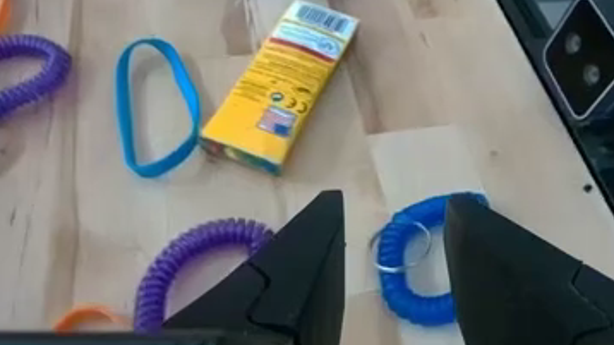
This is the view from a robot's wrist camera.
- depth diff the point at [379, 54] - the point at [108, 294] (inches): 2.6
- the point at [168, 301] distance from lens (inches): 8.1
- depth of the point at [319, 302] (inches): 2.9
